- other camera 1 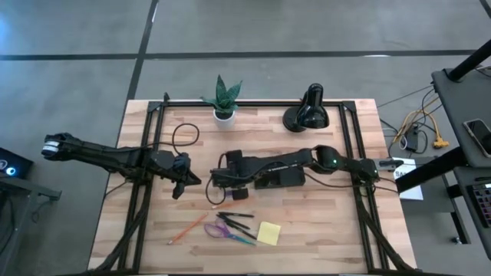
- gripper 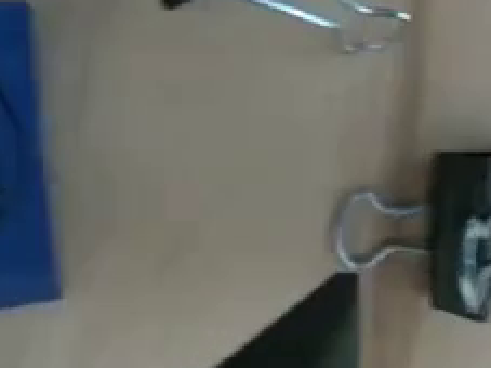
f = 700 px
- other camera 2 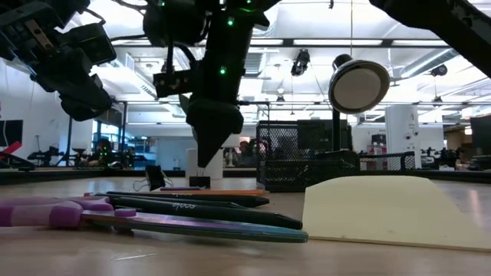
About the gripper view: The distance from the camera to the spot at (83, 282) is 13 centimeters.
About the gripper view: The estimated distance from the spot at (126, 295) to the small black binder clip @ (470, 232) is 7 centimeters.
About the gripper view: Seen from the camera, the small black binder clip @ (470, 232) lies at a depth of 14 centimeters.
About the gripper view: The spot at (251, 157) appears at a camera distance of 14 centimeters.
